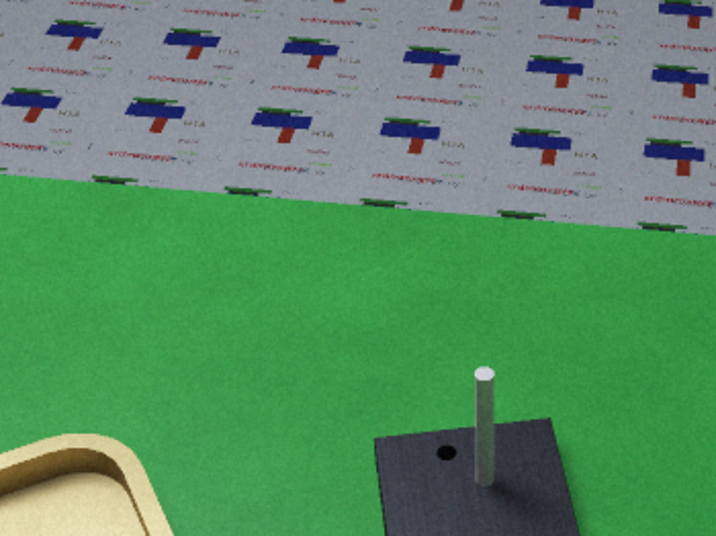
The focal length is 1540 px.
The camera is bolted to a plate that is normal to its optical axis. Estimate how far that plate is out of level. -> 49 degrees
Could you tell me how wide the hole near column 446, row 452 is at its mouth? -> 0.008m
